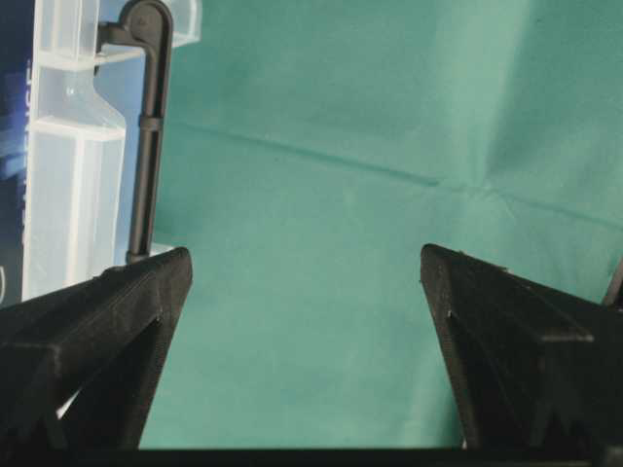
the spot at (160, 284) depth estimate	137 millimeters
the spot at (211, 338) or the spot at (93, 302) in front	the spot at (93, 302)
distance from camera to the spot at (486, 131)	345 millimeters
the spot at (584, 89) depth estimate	333 millimeters
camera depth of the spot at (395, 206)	362 millimeters
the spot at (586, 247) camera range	359 millimeters
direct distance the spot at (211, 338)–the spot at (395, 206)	142 millimeters
